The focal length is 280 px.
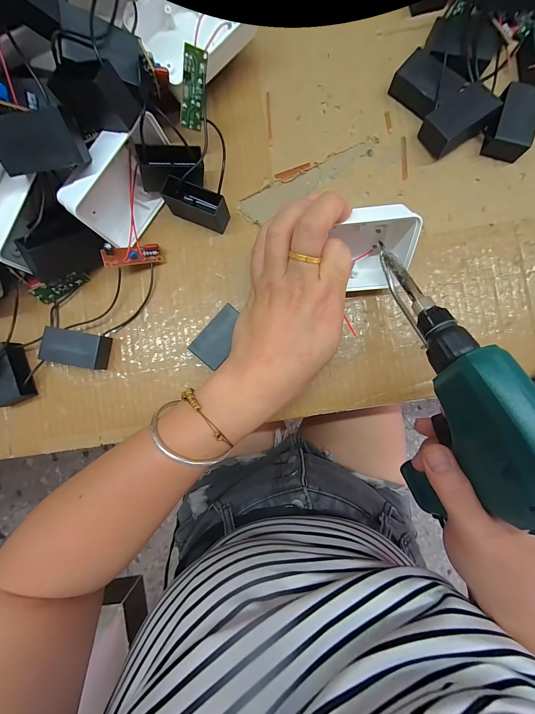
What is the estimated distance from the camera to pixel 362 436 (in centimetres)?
40.5

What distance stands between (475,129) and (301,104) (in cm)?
14.6

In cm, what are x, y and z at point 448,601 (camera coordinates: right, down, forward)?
(11.7, 15.8, 17.8)

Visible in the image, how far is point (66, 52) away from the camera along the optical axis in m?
0.168

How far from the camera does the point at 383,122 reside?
9.24 inches

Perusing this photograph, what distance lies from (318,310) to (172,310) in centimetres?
13.0

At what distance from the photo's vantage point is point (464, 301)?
223 millimetres

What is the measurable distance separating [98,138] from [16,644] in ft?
1.044

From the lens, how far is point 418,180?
0.757 ft

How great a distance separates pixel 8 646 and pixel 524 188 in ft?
1.551

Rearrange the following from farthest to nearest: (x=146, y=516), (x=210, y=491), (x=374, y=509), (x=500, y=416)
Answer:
(x=210, y=491) > (x=374, y=509) > (x=146, y=516) > (x=500, y=416)

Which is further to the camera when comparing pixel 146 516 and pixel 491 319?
pixel 491 319

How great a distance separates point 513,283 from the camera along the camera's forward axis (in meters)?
0.222

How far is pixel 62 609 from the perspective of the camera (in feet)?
0.587

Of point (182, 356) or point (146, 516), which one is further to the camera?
point (182, 356)

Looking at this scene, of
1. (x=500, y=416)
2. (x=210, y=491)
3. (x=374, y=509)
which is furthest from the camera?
(x=210, y=491)

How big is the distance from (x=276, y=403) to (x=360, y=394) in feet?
0.266

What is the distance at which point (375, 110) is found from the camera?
236mm

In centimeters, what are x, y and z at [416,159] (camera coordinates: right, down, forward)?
(12.5, -16.5, 23.1)

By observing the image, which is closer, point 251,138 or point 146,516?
point 146,516

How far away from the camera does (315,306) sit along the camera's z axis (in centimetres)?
16.9

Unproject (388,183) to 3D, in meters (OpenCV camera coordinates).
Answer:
(0.102, -0.146, 0.232)

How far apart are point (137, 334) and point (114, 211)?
103 mm
